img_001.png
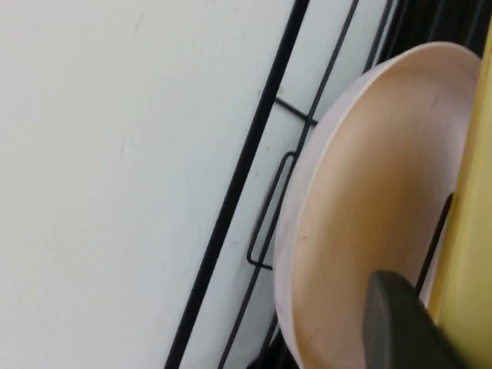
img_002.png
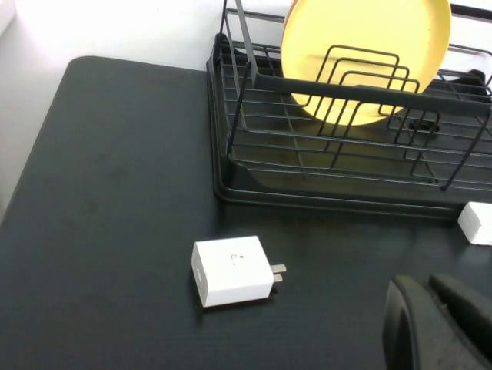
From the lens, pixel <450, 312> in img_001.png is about 10.7 centimetres away.
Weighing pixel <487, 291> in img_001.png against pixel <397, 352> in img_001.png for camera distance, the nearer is pixel <397, 352> in img_001.png.
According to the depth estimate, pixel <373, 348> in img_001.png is 10.4 centimetres from the camera.
